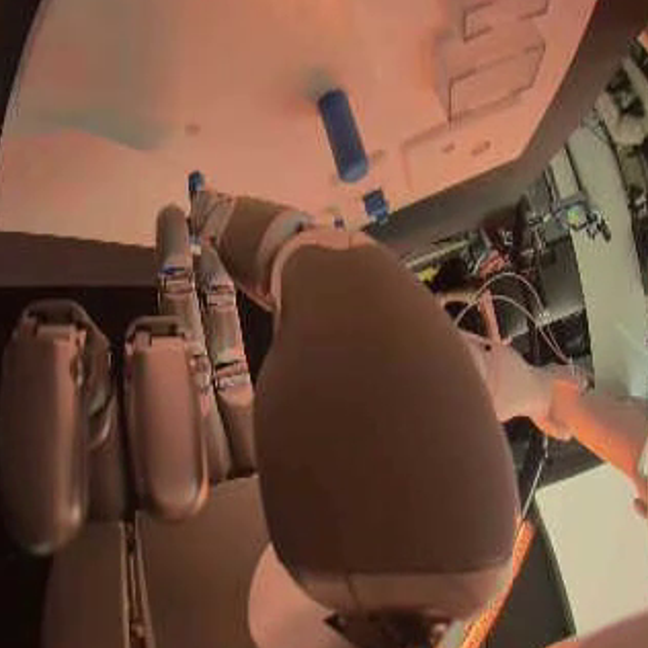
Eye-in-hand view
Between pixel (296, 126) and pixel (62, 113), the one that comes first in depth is pixel (62, 113).
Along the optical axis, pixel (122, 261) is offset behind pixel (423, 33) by 117 mm.
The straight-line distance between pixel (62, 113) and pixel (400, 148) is 232 mm.
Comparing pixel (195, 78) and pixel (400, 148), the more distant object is pixel (400, 148).
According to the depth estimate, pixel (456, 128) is 195 mm from the camera.
